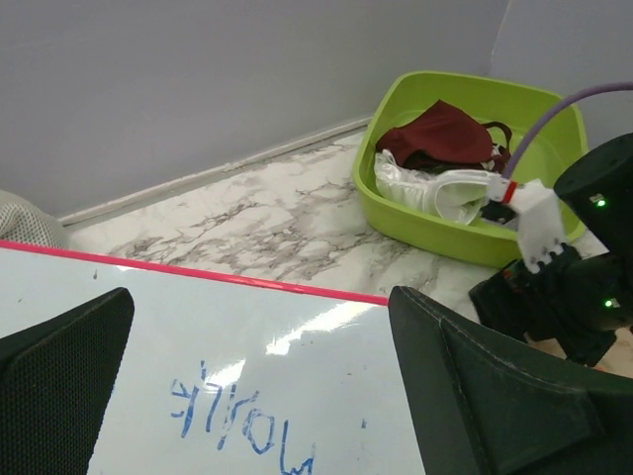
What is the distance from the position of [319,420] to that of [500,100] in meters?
0.639

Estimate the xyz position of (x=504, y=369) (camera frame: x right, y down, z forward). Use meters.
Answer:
(0.034, 0.024, 0.080)

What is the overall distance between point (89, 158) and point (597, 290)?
57.6 cm

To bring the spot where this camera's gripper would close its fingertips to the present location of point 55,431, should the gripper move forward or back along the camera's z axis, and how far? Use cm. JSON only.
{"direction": "back", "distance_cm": 5.5}

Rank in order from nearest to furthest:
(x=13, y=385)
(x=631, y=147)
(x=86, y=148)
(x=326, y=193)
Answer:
(x=13, y=385), (x=631, y=147), (x=86, y=148), (x=326, y=193)

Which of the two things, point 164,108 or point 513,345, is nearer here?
point 513,345

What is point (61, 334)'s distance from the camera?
0.314 feet

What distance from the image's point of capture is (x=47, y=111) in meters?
0.488

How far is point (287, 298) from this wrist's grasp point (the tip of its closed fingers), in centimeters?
16.0

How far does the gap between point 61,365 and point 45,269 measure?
264mm

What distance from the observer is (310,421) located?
11.22 inches

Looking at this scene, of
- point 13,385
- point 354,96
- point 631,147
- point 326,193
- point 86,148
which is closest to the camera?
point 13,385

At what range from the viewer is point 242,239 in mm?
570

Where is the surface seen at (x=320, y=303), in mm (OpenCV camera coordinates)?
(2, 47, 306)

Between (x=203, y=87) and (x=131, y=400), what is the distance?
436 mm

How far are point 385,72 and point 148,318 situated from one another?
61.3 cm

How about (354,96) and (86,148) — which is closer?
(86,148)

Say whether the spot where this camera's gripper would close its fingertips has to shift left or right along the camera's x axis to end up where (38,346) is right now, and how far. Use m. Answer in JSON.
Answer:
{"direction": "left", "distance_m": 0.040}

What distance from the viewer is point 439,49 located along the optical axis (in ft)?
2.590

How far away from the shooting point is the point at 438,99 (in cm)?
74.4

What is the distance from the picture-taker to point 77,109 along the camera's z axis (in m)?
0.506

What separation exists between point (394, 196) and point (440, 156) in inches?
4.18

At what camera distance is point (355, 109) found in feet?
2.517

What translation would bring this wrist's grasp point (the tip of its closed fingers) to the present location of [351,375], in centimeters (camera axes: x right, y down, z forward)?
(4.3, 7.3, 14.5)

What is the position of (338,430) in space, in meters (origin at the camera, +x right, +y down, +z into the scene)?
(0.014, 0.128, 0.283)

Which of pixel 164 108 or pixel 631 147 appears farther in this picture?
pixel 164 108

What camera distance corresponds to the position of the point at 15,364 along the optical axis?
7.8 cm
